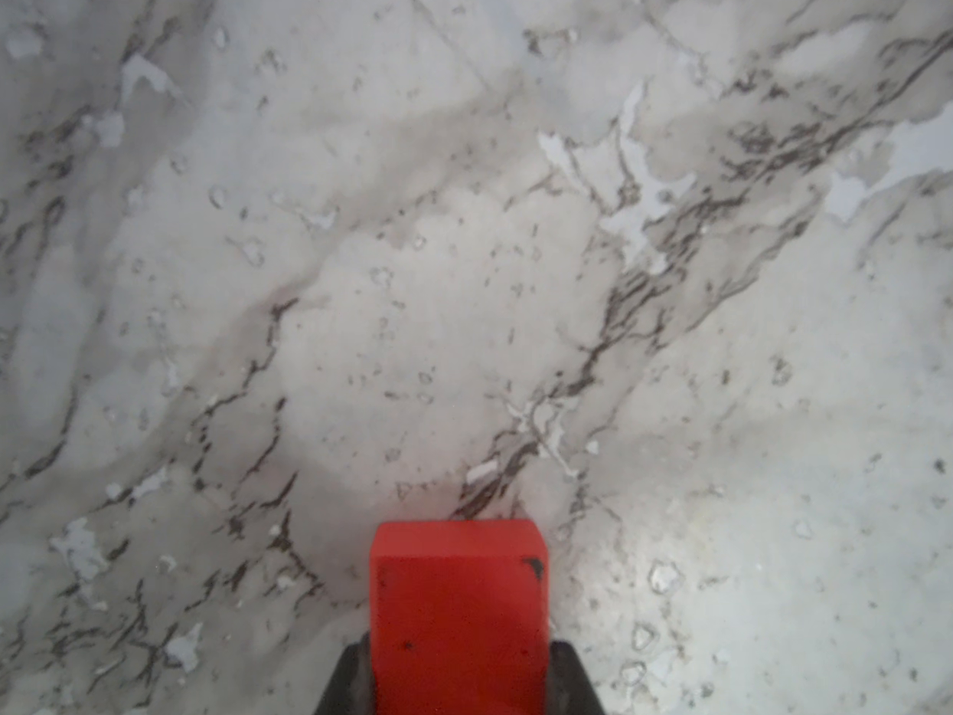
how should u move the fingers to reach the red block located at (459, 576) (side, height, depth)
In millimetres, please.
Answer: Right: 2 millimeters / up: 25 millimeters / back: 4 millimeters
